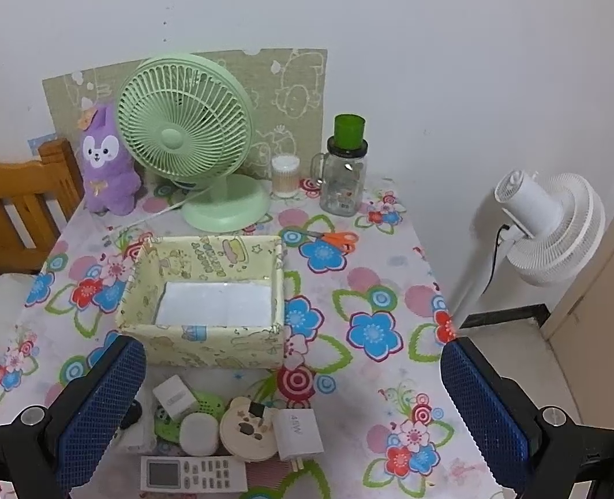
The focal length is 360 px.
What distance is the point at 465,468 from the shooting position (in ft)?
1.116

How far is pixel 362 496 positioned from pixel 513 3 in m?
0.882

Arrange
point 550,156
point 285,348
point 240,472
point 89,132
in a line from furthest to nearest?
point 550,156 → point 89,132 → point 285,348 → point 240,472

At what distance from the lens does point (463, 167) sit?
0.791 metres

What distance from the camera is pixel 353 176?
2.002ft

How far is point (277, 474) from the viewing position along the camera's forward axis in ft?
1.120

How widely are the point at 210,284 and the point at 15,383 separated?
1.178 feet

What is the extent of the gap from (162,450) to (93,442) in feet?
1.167

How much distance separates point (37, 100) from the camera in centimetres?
55.7

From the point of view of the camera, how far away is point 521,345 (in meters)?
1.276

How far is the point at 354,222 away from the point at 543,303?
118.3 centimetres

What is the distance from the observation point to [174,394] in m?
0.374

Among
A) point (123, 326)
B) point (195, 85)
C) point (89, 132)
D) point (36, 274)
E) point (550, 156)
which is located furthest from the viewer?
point (36, 274)

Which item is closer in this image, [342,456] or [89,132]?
[342,456]

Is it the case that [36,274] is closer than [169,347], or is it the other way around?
[169,347]

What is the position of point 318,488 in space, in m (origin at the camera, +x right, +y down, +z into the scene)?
(0.015, 0.265, 0.331)

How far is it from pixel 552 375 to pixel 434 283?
111.6 cm

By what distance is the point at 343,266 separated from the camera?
580 millimetres

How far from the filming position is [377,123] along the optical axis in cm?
70.3

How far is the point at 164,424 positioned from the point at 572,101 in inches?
42.52

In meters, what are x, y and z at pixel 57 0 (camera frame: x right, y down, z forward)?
(-0.471, -0.473, 0.425)

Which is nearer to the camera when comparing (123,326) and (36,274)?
(123,326)

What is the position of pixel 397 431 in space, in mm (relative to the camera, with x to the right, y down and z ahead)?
(111, 220, 382)
